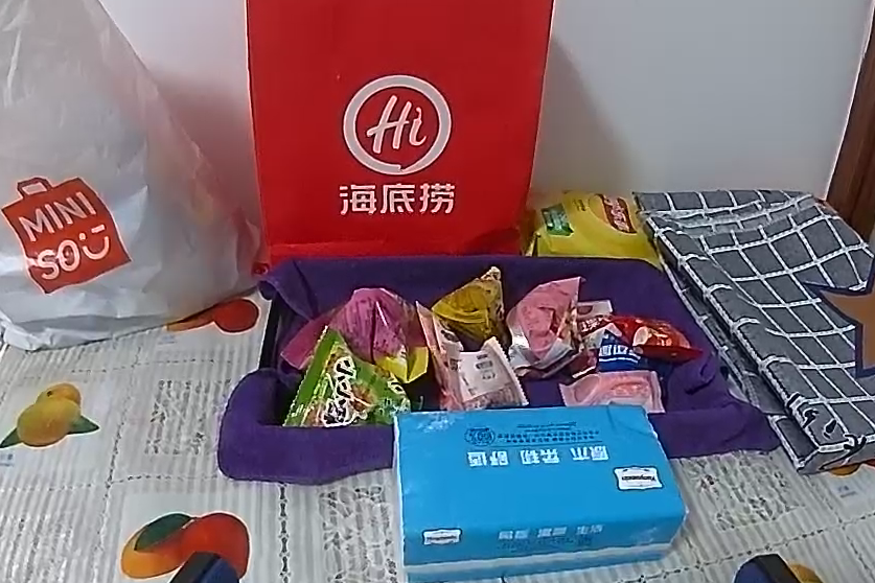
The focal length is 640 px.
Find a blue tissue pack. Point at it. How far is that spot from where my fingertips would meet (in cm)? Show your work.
Where the fingertips would meet: at (485, 549), depth ≈ 13.1 cm
Blue tissue pack: at (540, 488), depth ≈ 33.5 cm
Forward = object depth - fingertip depth = 33.5 - 13.1 = 20.4 cm
Right of the fingertips ≈ 2.9 cm
Down from the fingertips ≈ 2.1 cm
Straight-line distance = √(forward² + right² + down²) = √(20.4² + 2.9² + 2.1²) = 20.7 cm
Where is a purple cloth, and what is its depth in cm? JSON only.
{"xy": [704, 417], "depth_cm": 42.2}
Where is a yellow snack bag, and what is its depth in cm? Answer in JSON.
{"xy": [576, 224], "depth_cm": 59.9}
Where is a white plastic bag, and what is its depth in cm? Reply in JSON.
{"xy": [59, 182], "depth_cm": 37.6}
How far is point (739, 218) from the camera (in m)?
0.625
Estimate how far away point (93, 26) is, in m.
0.333
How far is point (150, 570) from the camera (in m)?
0.331
